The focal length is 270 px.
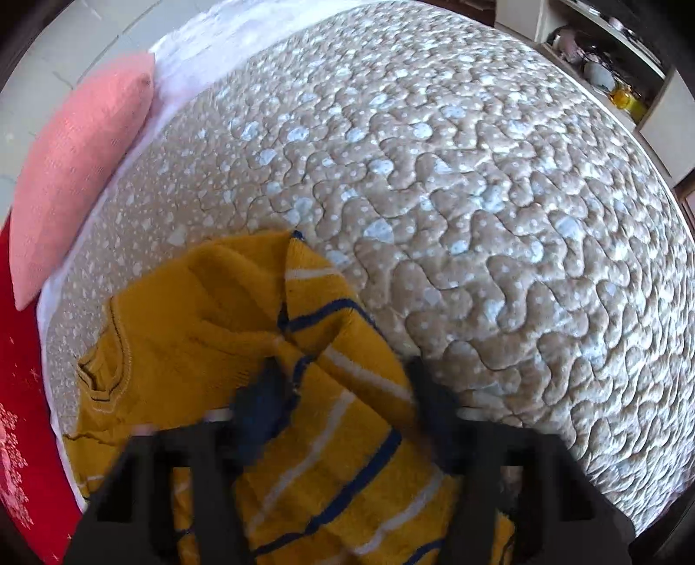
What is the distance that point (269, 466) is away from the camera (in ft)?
0.267

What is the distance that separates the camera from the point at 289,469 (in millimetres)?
81

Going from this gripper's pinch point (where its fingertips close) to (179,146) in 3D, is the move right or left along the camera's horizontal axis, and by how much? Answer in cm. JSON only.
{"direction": "left", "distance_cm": 14.7}

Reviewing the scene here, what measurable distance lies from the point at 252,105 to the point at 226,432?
0.696 feet

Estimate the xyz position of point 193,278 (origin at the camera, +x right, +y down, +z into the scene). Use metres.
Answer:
(-0.078, -0.007, 0.123)

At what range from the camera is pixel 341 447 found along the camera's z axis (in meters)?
0.079

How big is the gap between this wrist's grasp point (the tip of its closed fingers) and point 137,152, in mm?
314

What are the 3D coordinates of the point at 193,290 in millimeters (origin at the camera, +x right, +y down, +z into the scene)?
(-77, -2, 121)

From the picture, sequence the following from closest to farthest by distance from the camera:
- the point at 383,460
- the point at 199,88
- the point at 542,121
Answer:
the point at 383,460, the point at 542,121, the point at 199,88

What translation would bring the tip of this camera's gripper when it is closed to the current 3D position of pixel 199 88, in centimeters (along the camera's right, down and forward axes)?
(-16.0, -26.1, 6.7)

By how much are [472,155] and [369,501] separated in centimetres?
15.1

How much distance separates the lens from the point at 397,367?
0.296ft

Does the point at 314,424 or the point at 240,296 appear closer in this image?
the point at 314,424

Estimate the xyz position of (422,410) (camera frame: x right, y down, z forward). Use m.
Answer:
(0.025, 0.037, 0.076)

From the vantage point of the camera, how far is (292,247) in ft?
0.357

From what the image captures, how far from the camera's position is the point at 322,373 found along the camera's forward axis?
3.48 inches

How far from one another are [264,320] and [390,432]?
2.64 inches

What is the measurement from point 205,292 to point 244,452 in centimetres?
8.5

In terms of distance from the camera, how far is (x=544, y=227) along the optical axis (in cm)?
9.0

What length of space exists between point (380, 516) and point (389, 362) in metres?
0.056

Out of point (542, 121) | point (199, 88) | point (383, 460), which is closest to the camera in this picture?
point (383, 460)

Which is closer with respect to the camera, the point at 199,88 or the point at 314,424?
the point at 314,424

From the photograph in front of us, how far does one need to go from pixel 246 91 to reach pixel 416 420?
0.258m

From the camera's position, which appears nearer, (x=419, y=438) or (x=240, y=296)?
(x=419, y=438)

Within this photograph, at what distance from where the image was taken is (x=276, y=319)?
106mm

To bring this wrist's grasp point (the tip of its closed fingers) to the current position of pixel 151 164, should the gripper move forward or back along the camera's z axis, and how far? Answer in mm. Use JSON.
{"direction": "forward", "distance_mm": 58}

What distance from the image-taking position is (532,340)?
0.269 feet
